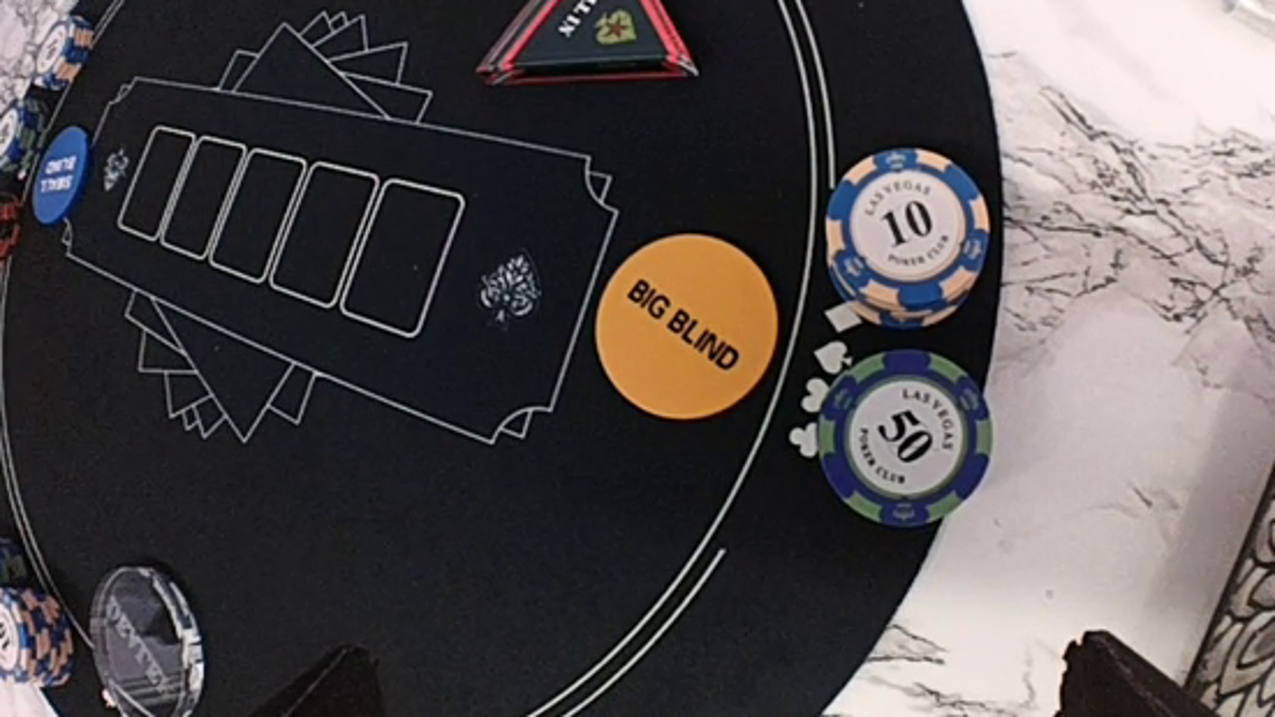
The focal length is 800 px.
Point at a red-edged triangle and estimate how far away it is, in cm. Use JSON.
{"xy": [593, 24], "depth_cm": 23.4}
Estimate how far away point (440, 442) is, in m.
0.218
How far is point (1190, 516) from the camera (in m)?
0.176
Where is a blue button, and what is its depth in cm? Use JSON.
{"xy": [65, 163], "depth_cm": 28.6}
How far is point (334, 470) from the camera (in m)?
0.224
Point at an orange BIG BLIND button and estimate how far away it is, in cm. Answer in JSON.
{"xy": [686, 313], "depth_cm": 20.9}
